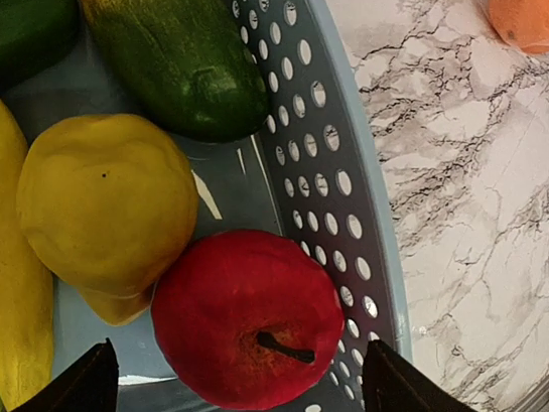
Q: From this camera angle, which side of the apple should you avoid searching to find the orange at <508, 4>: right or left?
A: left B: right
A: A
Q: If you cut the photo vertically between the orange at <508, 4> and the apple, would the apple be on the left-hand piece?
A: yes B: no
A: A
